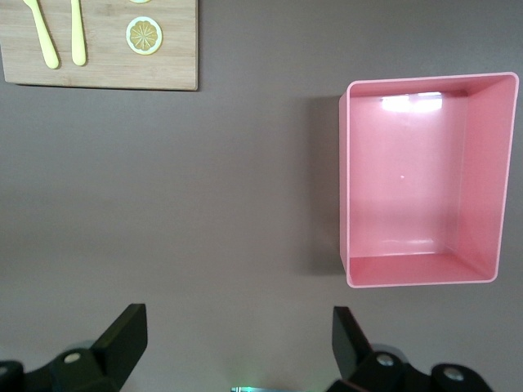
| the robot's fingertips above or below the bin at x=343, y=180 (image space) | below |
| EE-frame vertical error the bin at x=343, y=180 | up: 0.05 m |
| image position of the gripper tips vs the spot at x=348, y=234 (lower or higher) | lower |
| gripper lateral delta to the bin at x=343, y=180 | right: 0.15 m |
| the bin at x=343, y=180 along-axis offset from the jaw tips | 0.36 m |
